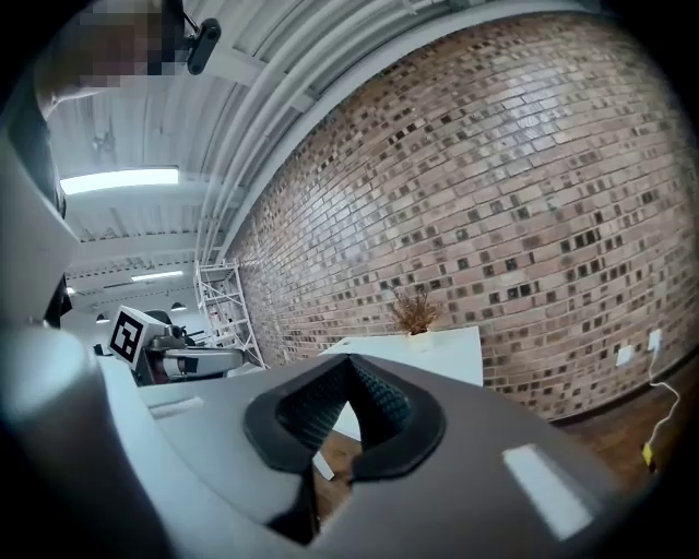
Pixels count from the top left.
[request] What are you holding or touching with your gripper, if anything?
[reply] I don't appear to be holding or touching anything with my gripper.
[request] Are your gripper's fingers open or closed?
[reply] My gripper looks closed, with the tips of its black fingers meeting.
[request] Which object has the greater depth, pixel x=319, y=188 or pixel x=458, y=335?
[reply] pixel x=319, y=188
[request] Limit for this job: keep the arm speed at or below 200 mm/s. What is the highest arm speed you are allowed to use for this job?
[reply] The highest arm speed I may use is 200 mm/s.
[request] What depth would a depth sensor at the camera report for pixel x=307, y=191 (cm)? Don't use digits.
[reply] one hundred sixteen centimetres
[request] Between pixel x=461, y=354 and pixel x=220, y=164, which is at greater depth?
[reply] pixel x=220, y=164
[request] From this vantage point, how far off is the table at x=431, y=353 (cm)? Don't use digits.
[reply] fifty-seven centimetres
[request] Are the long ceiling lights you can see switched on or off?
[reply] The long ceiling lights are switched on.
